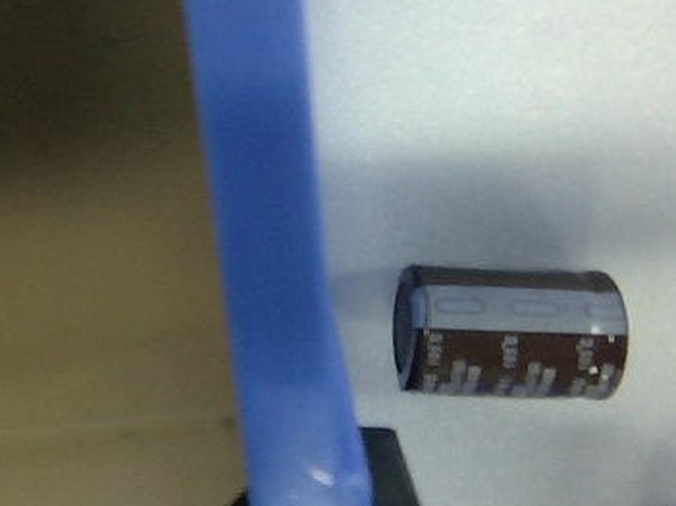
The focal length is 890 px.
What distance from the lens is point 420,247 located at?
0.341m

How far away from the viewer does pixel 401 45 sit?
31.2 cm

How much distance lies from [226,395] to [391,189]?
0.335 feet

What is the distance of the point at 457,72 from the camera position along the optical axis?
319 millimetres

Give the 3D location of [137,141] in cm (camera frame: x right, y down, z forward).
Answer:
(-7.0, -3.9, 30.5)

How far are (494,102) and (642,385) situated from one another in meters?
0.138

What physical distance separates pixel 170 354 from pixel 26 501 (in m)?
0.084

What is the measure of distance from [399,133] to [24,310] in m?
0.151

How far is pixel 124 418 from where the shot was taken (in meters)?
0.342

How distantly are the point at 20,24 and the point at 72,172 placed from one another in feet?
0.176

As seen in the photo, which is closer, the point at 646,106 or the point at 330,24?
the point at 330,24

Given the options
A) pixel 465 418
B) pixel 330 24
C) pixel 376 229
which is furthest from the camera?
pixel 465 418

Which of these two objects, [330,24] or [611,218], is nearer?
[330,24]

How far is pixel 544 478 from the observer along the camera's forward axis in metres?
0.388

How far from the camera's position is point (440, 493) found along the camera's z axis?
0.378 m

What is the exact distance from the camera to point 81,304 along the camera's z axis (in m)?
0.323

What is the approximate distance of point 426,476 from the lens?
0.375 metres

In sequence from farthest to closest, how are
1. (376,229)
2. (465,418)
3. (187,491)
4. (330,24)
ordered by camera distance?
(465,418), (376,229), (330,24), (187,491)

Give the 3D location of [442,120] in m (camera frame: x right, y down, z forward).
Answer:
(0.037, -0.048, 0.324)

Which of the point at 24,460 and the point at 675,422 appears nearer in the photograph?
the point at 24,460

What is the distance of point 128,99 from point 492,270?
0.483 feet

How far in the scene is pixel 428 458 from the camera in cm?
37.2

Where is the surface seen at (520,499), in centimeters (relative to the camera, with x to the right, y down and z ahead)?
(7.5, 10.2, 38.7)
